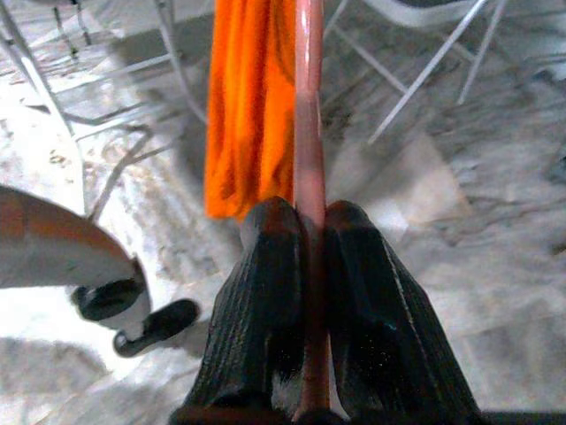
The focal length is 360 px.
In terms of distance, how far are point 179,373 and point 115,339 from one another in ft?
0.507

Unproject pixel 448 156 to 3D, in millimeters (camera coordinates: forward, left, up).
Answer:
(1073, -503, 157)

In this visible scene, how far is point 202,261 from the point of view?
35.11 inches

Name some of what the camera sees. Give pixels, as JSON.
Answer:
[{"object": "shirt", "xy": [252, 106]}]

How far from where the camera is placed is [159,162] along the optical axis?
3.456 ft

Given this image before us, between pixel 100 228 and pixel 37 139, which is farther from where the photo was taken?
pixel 37 139

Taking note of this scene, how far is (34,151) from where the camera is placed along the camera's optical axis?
42.03 inches

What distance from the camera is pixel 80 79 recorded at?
4.057 ft

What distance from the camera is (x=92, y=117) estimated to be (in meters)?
1.142

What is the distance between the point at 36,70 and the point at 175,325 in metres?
0.653

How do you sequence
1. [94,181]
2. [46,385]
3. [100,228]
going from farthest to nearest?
[94,181]
[46,385]
[100,228]

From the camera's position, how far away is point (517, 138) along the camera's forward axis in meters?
1.126

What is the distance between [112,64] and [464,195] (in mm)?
1261

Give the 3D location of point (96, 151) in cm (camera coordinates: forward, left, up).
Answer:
(107.0, 55.9, 17.0)

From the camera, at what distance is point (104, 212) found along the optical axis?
0.959 m

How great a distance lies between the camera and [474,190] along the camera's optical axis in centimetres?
100.7

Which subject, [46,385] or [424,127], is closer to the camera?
[46,385]

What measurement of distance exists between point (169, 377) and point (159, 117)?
2.576 ft
